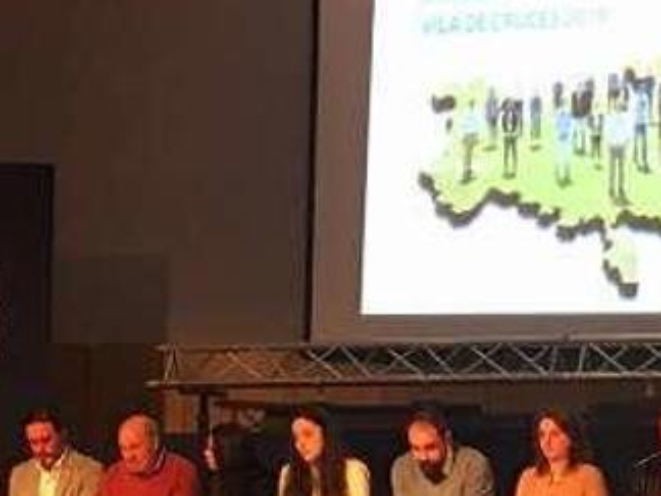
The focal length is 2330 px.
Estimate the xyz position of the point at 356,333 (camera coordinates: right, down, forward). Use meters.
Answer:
(0.10, 0.35, 9.54)

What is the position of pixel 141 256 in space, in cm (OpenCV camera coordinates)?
(-84, 4, 1033)

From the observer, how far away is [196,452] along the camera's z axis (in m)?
9.80

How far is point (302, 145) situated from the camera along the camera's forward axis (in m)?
10.2

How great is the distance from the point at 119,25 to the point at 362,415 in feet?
6.92

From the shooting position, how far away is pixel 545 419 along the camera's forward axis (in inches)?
339

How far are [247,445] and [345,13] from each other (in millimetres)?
1917

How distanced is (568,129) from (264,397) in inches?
72.2

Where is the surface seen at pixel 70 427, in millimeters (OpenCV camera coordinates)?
(-1144, 789, 10213)

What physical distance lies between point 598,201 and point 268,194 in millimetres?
1707

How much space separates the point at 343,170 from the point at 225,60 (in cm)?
96

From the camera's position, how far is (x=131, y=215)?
34.0ft

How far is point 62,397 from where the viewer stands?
1022 cm

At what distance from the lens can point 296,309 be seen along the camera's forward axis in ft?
33.1

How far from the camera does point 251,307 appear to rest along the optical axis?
1016 cm

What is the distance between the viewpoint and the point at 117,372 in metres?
10.2

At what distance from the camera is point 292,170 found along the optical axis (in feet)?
33.5

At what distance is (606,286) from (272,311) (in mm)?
1673
